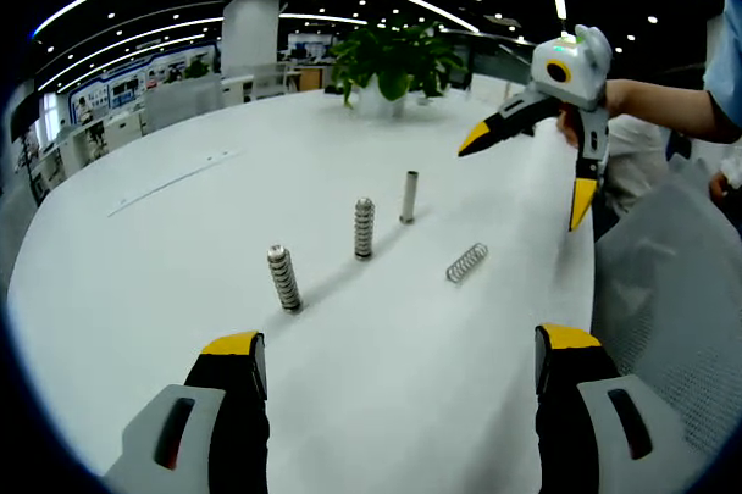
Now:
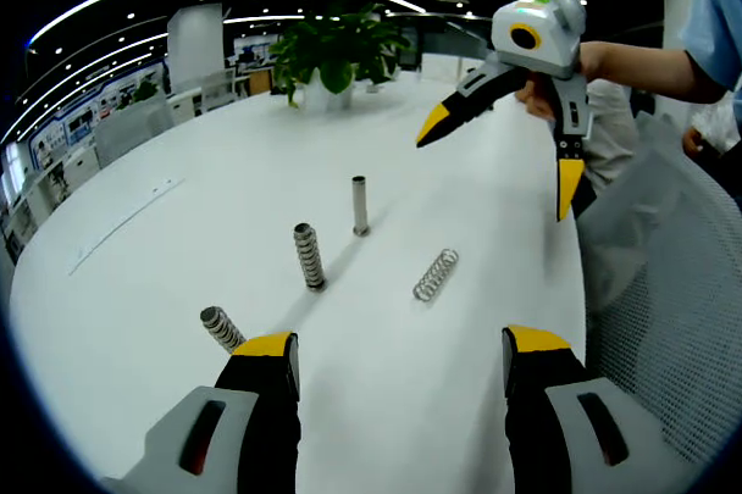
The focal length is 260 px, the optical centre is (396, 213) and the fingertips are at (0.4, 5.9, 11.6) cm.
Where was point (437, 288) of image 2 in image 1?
[467, 272]
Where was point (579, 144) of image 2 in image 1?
[594, 167]
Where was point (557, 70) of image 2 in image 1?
[583, 102]
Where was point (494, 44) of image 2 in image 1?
[533, 75]
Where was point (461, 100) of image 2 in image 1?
[501, 121]
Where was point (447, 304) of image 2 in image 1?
[474, 289]
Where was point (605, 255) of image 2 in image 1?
[617, 273]
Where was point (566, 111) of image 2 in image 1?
[588, 139]
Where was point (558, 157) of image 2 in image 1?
[576, 177]
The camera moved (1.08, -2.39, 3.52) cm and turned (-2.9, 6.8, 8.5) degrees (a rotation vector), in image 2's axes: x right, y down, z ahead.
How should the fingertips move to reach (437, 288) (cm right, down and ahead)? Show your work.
Same point in image 1: (467, 272)
Lens distortion: small
With the camera's turn undone = (467, 272) rotated by (2.9, -6.8, -8.5) degrees = (441, 249)
Disparity in y = 249 - 288 = -39 px
Pixels from centre = 249 - 213 = 36 px
Depth = (focal length * move down - pixels from centre * move ahead) / disparity = (260 * (-2.39) - 36 * 3.52) / (-39) = (-621.4 - 126.72) / (-39) = -748.12 / (-39) = 19.2 cm
Right of the camera ~ 3.2 cm
Down from the camera ~ 5.8 cm
From the fingertips = (right, down, depth) - fingertips = (3.2, 5.8, 19.2) - (0.4, 5.9, 11.6) = (2.8, -0.1, 7.6) cm
Between the fingers? no
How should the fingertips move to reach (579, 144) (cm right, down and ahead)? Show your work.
Same point in image 1: (594, 167)
Lens distortion: too large to triangulate
Depth by eye ~ 16.4 cm
Right of the camera ~ 14.5 cm
Down from the camera ~ -5.5 cm
From the fingertips = (right, down, depth) - fingertips = (14.5, -5.5, 16.4) - (0.4, 5.9, 11.6) = (14.1, -11.4, 4.8) cm
Between the fingers? no
